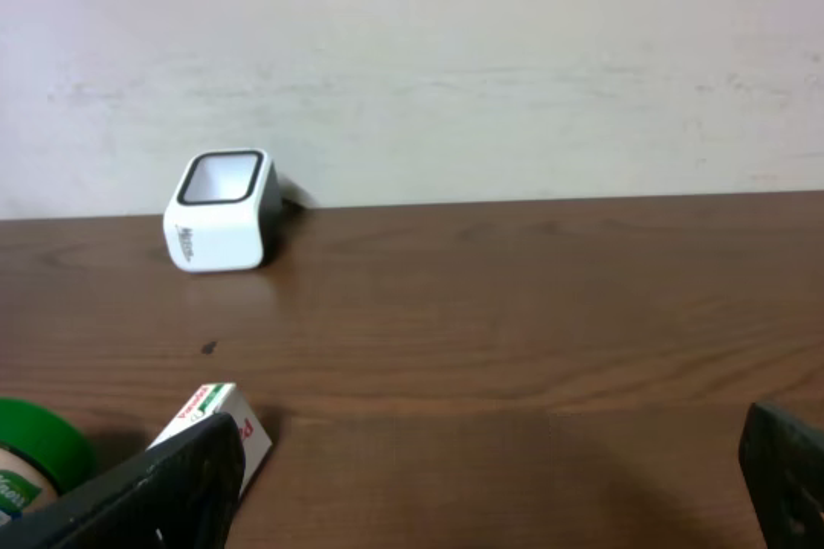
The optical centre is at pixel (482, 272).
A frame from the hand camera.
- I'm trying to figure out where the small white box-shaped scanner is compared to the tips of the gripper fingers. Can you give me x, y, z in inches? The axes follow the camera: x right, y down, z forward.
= (-9.4, -3.9, 14.5)
